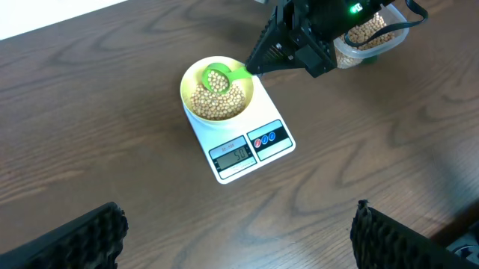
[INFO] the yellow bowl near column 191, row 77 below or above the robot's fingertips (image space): above
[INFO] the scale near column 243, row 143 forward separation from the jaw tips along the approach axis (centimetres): 30.2
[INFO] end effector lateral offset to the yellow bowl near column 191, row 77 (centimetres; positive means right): -8.2
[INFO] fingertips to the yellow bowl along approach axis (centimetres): 33.6
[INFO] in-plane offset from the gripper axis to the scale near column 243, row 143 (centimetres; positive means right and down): 0.4, 12.7
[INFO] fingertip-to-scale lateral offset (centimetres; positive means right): 0.4
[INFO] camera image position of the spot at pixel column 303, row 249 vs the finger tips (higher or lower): lower
